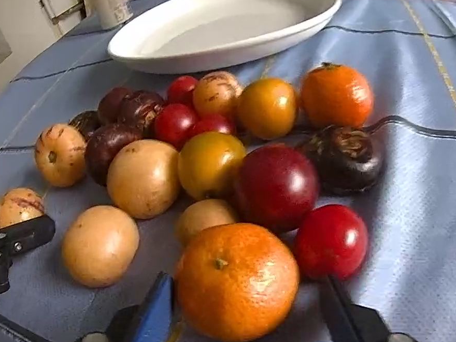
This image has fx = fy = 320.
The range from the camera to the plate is 0.332 m.
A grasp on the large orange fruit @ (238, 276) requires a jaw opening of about 0.044 m.
